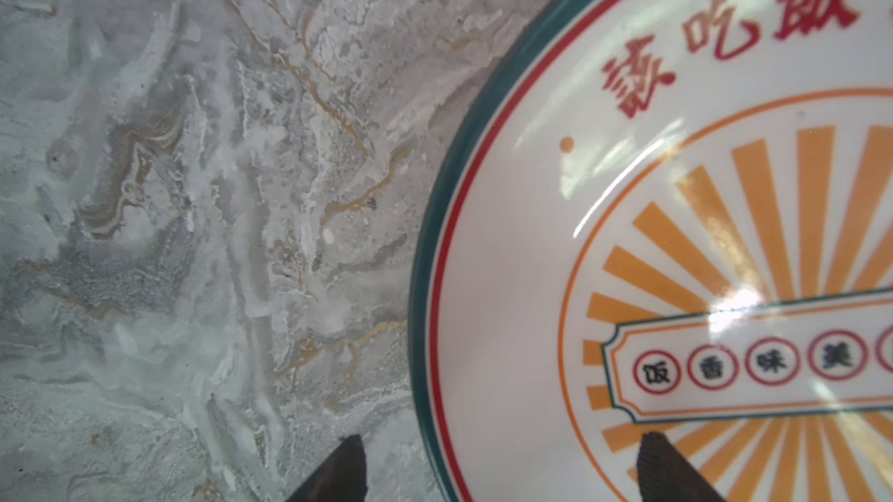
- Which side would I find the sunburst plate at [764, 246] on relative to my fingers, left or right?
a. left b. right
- b.
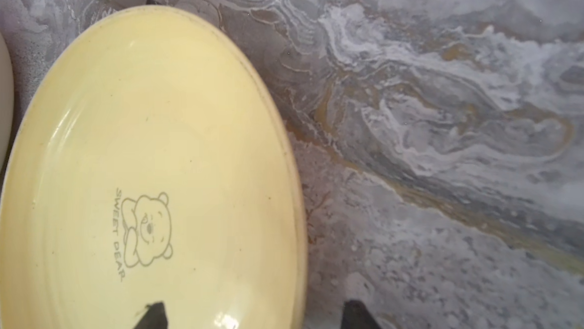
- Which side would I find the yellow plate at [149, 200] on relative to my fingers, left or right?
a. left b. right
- a.
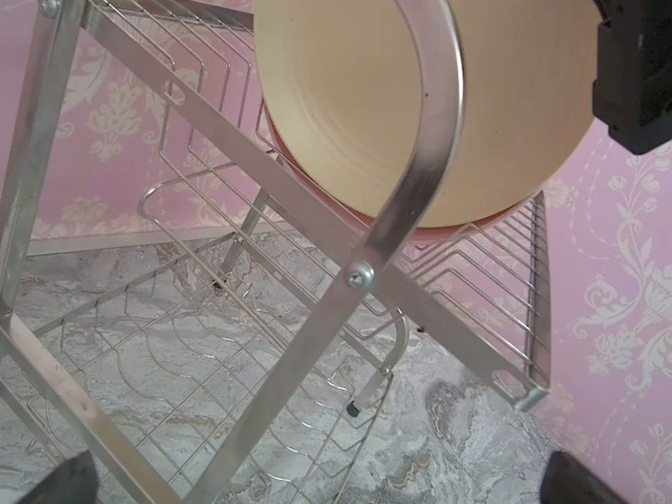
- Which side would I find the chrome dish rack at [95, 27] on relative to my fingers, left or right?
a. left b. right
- a.
